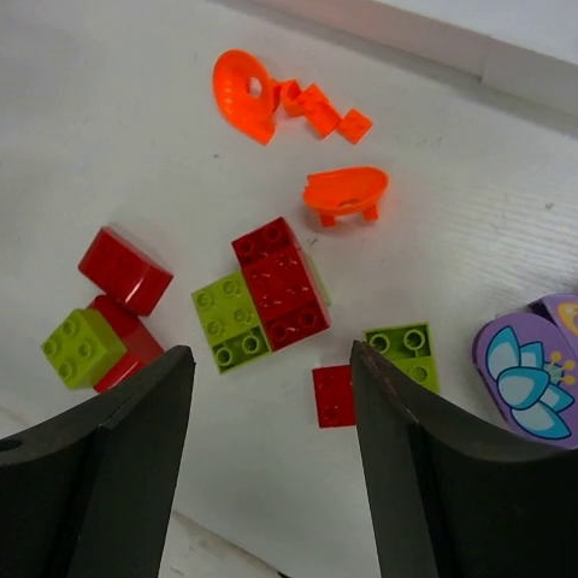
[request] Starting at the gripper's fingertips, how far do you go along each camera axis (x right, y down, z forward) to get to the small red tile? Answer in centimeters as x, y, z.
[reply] (2.9, 3.4, 9.8)
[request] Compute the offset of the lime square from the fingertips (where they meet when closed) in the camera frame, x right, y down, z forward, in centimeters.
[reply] (6.0, 0.9, 7.4)
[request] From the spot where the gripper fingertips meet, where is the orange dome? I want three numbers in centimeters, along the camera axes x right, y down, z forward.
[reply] (3.8, -7.6, 11.7)
